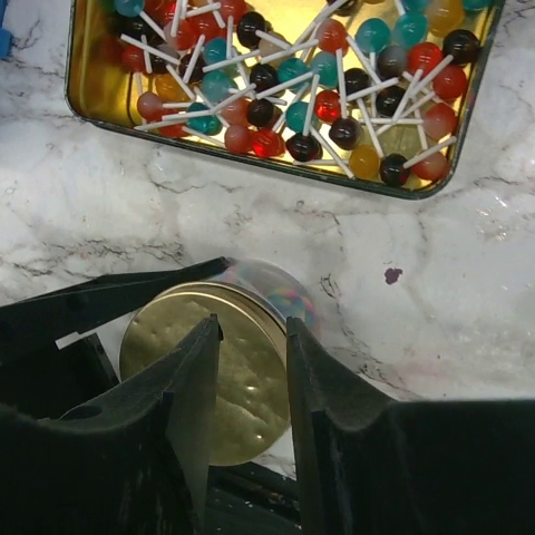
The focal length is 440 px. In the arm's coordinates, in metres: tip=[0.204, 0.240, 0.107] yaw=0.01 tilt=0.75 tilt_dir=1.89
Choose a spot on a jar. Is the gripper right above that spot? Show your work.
Jar: pixel (289, 295)
Where the gripper would land: (305, 279)
Offset right in the image ≈ -0.006 m
Offset up in the image ≈ -0.006 m
Image right, in the arm's axes = (cos(yaw), sin(yaw)) = (cos(0.01), sin(0.01)) = (1.000, 0.010)
Image up, in the arm's axes = (-sin(yaw), cos(yaw)) = (-0.010, 1.000)
Move = offset right × image right + offset up × image up = -0.006 × (1.000, 0.010) + (-0.006) × (-0.010, 1.000) = (-0.006, -0.006) m
Target = tip + move = (0.204, 0.240) + (-0.006, -0.006) = (0.198, 0.234) m
Length of the move = √((-0.006)² + (-0.006)²) = 0.008 m
Lined up (within 0.02 m)? 0.008 < 0.02, so yes
